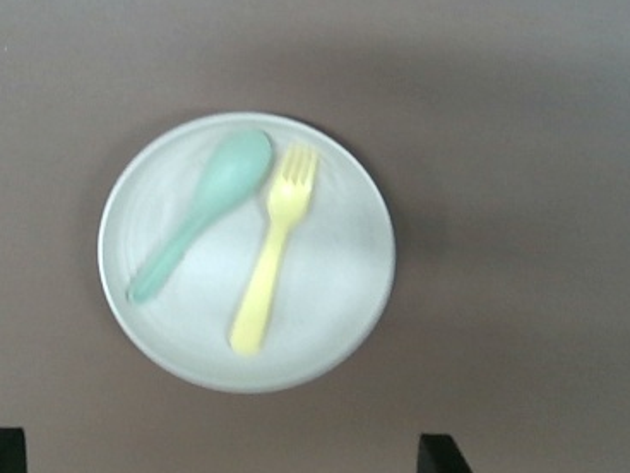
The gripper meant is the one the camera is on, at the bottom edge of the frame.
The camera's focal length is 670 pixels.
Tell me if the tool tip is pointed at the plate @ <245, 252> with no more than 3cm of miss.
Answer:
yes
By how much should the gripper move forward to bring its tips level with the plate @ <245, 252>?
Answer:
Roughly 12.2in ahead of the tips.
